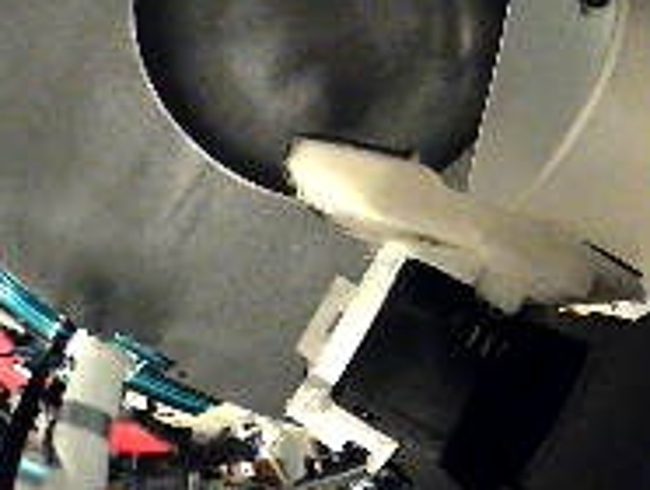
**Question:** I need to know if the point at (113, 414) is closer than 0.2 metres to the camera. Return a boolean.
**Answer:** false

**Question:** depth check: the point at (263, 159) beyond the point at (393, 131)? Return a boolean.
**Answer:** false

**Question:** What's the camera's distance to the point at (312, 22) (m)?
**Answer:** about 0.170 metres

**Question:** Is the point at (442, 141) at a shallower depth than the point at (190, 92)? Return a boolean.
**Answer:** false

